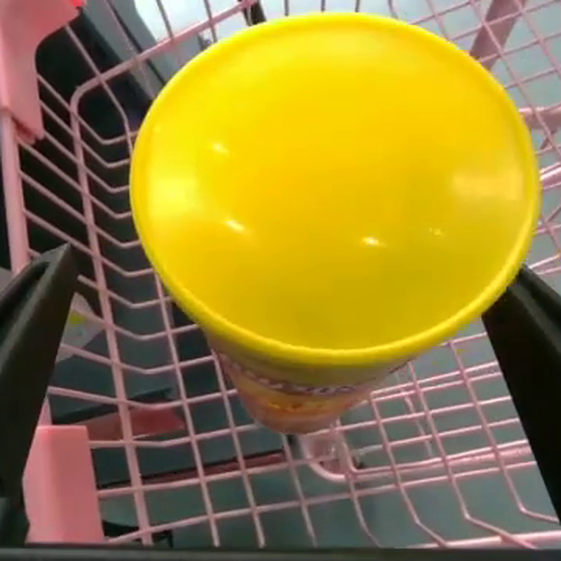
- Quick check: width of the yellow-lidded can (cm)?
- 6.9 cm.
- From this vantage point, how far off is the yellow-lidded can (cm)?
- 9.2 cm.
